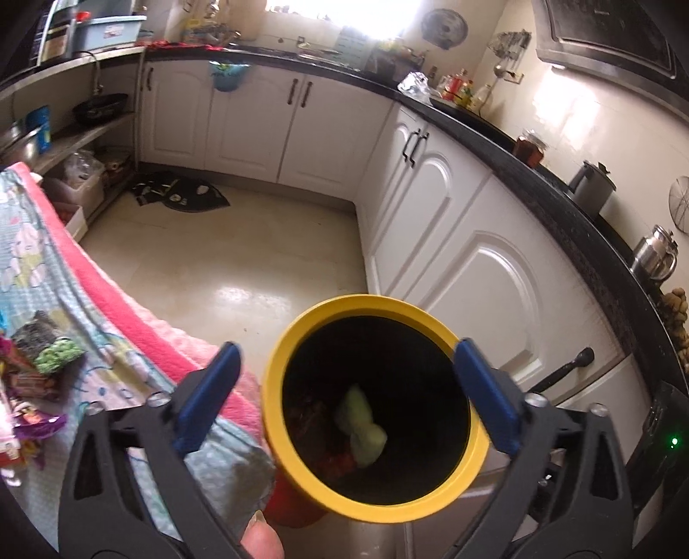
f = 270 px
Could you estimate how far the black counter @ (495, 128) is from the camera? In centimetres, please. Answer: 65.5 centimetres
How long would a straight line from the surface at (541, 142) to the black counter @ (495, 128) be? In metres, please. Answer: 0.222 metres
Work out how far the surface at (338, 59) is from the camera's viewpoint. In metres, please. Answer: 1.178 metres
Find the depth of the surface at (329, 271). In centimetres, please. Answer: 113.0 centimetres
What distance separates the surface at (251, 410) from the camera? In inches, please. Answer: 6.6 inches
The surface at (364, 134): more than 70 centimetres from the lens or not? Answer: yes
